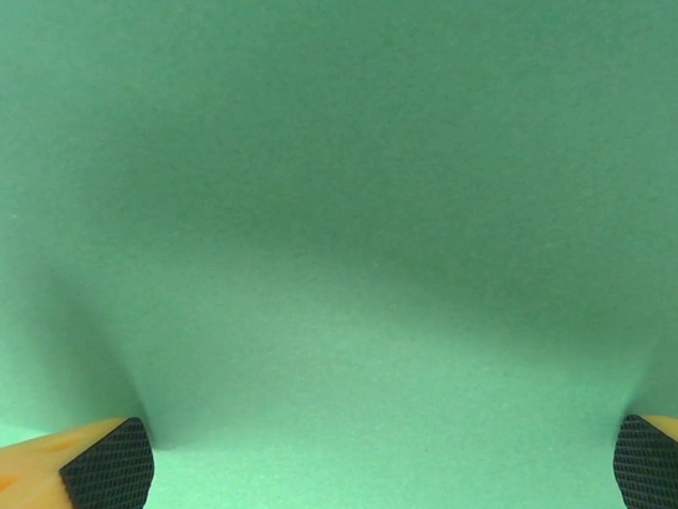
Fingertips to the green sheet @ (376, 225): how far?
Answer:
1.7 inches
